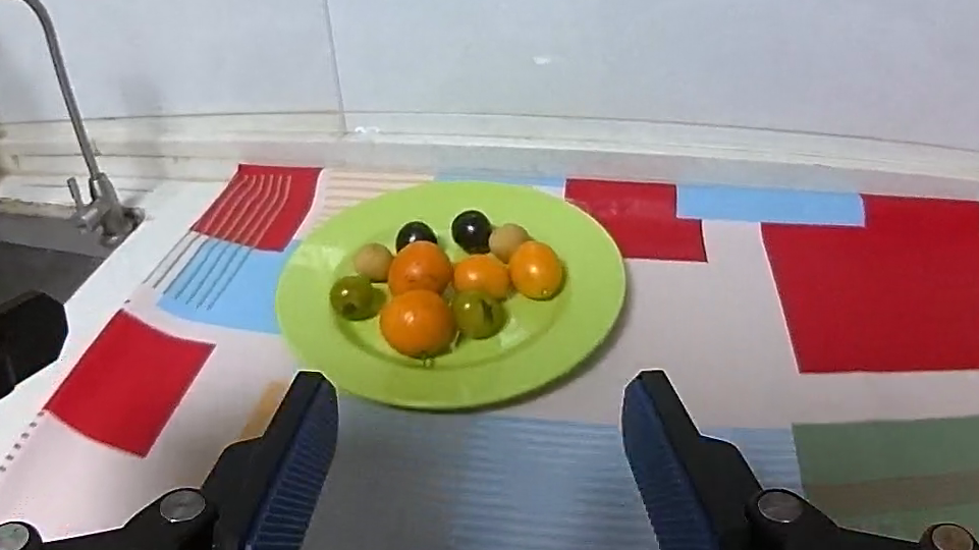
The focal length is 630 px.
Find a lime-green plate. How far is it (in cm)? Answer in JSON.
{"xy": [547, 339], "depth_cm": 34.8}
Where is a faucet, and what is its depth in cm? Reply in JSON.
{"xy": [105, 215], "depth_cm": 50.0}
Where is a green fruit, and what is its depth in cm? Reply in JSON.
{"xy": [479, 316], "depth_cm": 35.3}
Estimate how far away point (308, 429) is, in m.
0.098
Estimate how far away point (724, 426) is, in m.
0.298
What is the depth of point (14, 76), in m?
0.565
